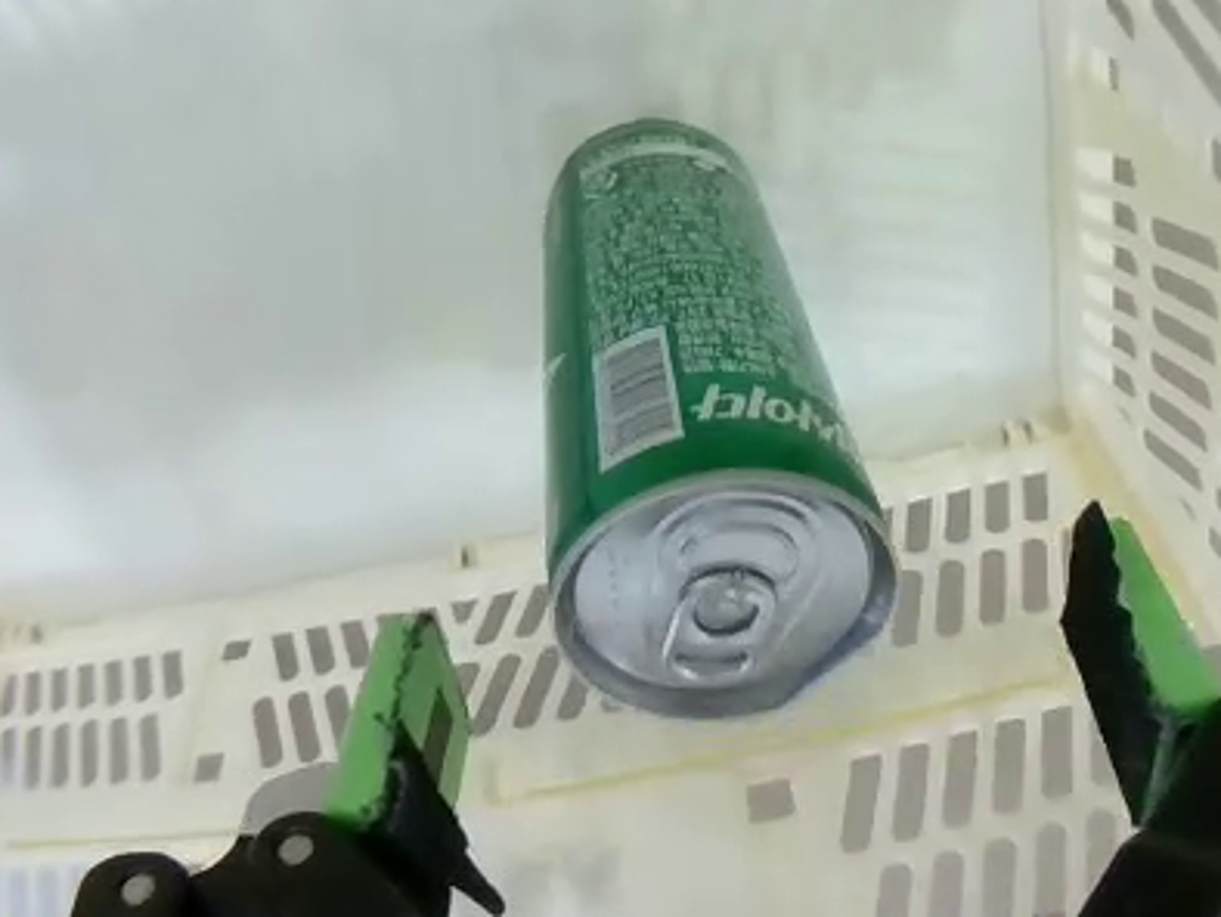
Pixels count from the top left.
How wide do my fingers need to spread to hold the green can in mm?
Answer: Around 49 mm
